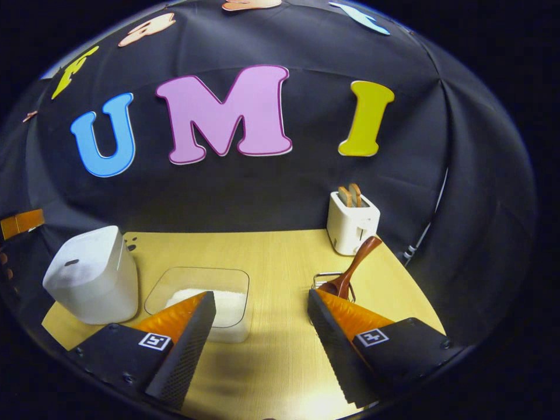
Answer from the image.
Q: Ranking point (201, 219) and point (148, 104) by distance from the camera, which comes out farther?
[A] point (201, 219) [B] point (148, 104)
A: A
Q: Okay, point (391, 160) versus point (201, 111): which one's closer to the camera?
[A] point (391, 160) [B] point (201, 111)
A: B
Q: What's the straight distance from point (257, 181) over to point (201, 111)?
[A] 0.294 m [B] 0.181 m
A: A
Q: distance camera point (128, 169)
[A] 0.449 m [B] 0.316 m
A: A
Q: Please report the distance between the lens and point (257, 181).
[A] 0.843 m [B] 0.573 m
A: B
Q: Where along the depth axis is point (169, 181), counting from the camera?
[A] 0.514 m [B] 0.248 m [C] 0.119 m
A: A
